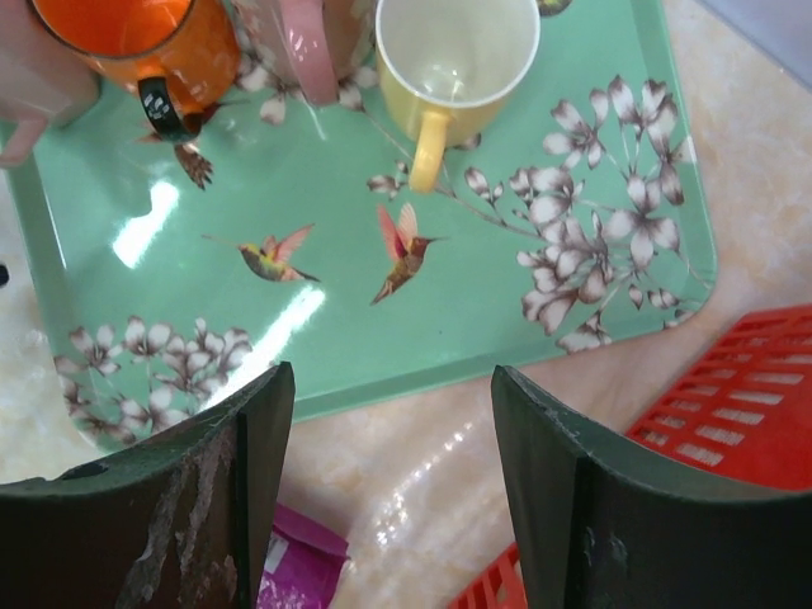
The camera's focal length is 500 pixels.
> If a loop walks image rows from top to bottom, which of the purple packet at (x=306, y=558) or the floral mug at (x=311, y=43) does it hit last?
the purple packet
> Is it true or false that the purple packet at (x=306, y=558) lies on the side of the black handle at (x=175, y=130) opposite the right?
false
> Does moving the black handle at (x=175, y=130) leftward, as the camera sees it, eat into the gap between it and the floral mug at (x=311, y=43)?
no
